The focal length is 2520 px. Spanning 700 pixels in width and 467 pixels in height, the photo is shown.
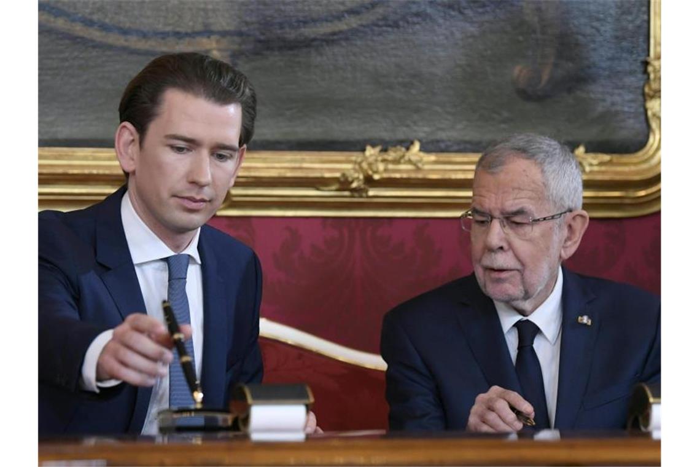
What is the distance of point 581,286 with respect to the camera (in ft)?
23.4

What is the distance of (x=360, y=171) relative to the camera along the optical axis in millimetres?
8242

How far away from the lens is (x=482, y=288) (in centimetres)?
681

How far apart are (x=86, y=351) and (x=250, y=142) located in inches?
120

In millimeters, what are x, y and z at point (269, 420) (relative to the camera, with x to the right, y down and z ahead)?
(-153, 358, 4820)

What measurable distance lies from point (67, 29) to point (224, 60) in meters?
0.52

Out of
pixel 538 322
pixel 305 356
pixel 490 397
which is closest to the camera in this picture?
pixel 490 397

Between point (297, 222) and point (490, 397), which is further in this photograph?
point (297, 222)

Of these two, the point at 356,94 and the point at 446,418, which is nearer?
the point at 446,418

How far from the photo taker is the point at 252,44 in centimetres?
826

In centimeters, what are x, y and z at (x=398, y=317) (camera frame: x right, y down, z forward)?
(13, 23, 700)

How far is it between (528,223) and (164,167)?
42.3 inches

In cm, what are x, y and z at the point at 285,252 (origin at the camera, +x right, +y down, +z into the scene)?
(-21, 6, 836)

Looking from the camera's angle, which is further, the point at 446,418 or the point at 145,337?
the point at 446,418

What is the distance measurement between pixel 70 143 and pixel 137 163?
158 cm

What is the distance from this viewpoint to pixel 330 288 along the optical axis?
332 inches

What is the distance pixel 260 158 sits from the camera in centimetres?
817

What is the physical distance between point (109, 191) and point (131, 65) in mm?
418

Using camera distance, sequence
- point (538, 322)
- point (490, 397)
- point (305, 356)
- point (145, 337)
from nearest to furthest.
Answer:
point (145, 337) → point (490, 397) → point (538, 322) → point (305, 356)

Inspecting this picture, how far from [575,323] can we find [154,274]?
1.19 meters

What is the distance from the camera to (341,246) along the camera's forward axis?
842 centimetres

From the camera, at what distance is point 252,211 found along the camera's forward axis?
825cm

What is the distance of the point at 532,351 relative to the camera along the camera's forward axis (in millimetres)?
6797
